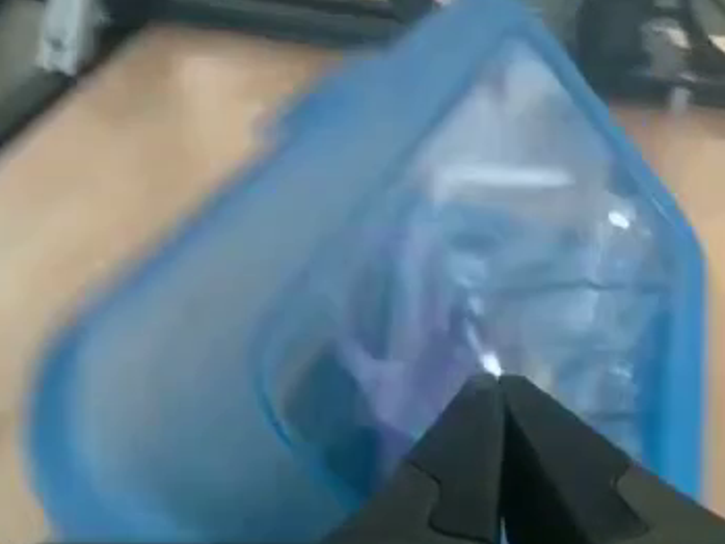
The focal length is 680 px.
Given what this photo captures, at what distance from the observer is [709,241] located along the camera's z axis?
0.357 meters

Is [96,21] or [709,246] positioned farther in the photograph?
[96,21]

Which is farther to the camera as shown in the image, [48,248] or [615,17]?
[615,17]

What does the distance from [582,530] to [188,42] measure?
0.518 meters

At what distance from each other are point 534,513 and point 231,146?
35.2cm

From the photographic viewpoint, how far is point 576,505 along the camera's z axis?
6.3cm

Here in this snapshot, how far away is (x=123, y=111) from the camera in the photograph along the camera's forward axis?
1.395 ft

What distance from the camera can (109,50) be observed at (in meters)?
0.493

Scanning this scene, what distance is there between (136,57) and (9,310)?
0.262 meters

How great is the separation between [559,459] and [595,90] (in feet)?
1.594

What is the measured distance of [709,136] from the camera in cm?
46.6

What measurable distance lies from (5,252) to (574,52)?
40.3cm

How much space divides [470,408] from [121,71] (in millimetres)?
445

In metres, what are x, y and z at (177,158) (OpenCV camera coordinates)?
(-0.099, -0.062, 0.386)

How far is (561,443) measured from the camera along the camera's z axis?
0.076 metres

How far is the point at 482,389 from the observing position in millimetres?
95

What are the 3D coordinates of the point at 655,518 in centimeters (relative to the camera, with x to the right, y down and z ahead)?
(2.7, 2.2, 5.8)

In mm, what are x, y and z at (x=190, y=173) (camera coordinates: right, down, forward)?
(-90, -52, 375)

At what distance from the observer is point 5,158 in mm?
373

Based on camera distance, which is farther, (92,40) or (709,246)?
(92,40)

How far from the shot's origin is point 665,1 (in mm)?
481
